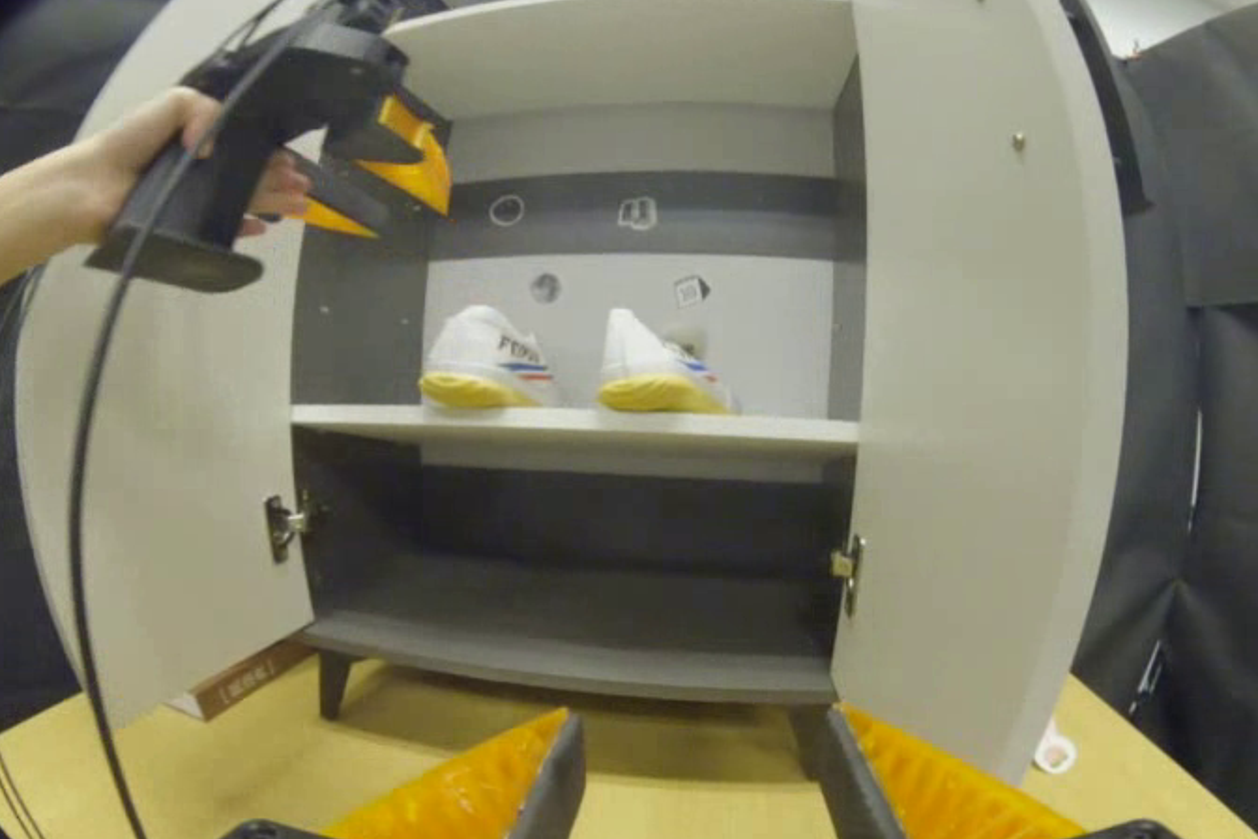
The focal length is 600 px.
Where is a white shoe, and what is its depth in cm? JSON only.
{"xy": [489, 373], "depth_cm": 40.7}
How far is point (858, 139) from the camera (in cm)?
45.7
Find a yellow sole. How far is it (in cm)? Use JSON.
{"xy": [646, 392], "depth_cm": 39.9}
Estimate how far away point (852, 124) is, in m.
0.481
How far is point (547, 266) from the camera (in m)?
0.656
